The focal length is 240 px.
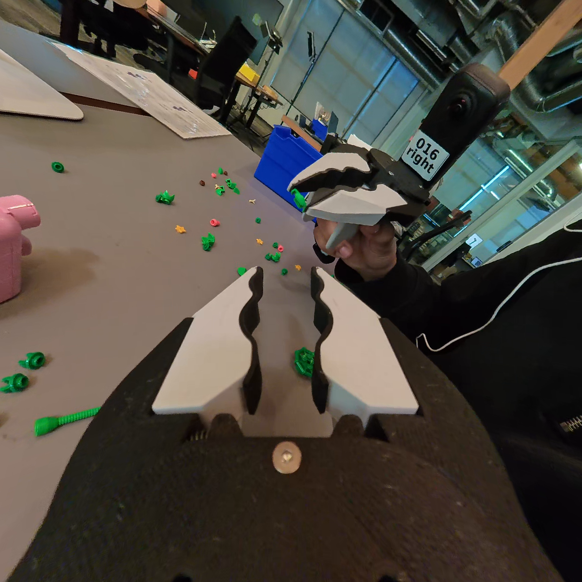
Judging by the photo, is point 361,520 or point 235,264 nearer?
point 361,520

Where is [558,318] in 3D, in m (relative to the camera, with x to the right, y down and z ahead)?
(0.252, 0.026, 0.230)

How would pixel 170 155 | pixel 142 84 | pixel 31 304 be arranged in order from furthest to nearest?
pixel 142 84, pixel 170 155, pixel 31 304

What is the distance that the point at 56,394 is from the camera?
0.114 meters

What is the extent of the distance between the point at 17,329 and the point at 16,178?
13.4 cm

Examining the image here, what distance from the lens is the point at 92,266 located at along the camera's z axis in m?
0.168

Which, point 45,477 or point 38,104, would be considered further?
point 38,104

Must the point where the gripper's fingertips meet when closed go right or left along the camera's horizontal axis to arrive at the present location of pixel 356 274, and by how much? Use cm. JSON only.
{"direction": "right", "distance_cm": 9.4}

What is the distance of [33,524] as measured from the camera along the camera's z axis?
3.44 inches

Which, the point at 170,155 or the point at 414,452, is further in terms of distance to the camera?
the point at 170,155

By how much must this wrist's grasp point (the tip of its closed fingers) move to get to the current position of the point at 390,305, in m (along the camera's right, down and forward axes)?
(0.141, 0.035, 0.194)

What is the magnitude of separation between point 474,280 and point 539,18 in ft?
14.054

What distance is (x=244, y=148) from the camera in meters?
0.641

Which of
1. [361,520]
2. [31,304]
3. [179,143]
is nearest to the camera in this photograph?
[361,520]

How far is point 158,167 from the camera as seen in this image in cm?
31.1

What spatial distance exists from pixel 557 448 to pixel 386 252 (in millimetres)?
203

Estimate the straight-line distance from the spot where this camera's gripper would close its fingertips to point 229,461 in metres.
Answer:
0.115

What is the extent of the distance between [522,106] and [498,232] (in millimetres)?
1752

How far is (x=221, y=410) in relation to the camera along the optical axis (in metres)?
0.065

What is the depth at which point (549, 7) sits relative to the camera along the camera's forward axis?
8.040ft

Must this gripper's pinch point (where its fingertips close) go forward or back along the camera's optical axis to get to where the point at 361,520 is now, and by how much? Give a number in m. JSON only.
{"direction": "back", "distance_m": 0.110}

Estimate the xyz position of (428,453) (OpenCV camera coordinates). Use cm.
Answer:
(3.1, 3.6, 5.4)

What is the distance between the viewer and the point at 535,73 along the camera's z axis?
9.047 ft

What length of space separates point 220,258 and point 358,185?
153 mm

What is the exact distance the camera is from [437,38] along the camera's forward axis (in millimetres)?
3815

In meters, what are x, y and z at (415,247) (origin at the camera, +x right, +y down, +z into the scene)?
(0.975, -0.344, 1.917)

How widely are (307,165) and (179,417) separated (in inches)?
20.21
